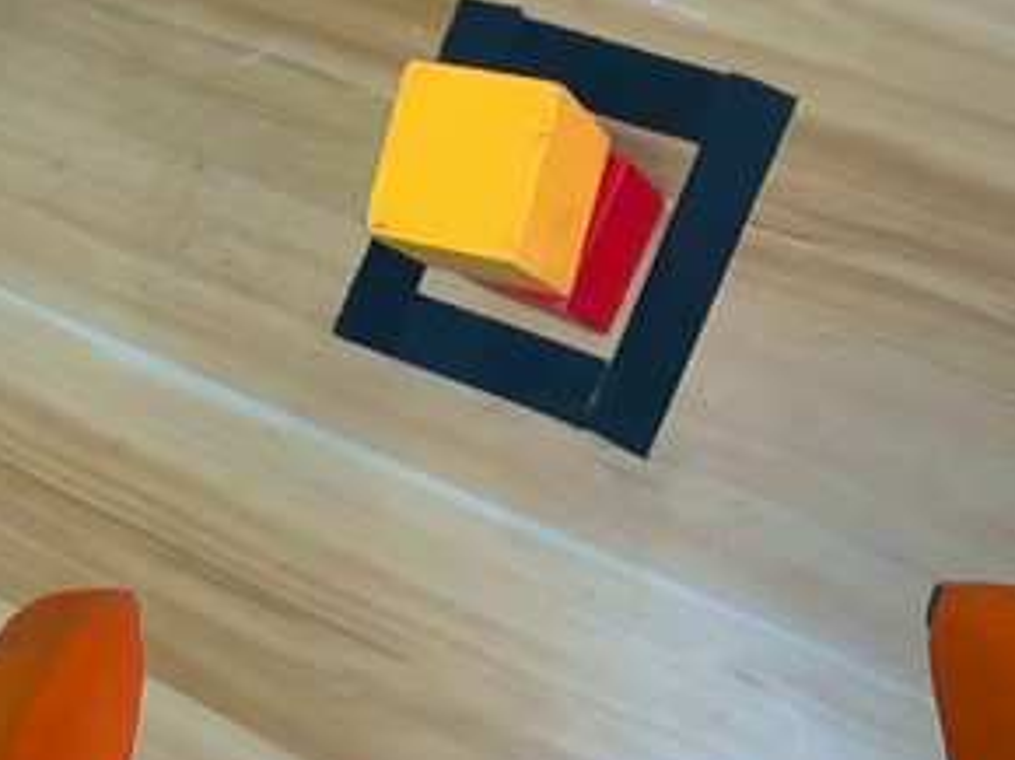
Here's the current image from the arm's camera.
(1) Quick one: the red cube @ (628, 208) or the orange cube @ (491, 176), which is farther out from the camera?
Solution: The red cube.
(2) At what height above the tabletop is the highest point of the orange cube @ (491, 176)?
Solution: Approx. 8.1 centimeters.
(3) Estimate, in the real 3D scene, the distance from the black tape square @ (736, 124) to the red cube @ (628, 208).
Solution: Approx. 4.3 centimeters.
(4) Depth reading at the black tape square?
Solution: Approx. 36.4 centimeters.
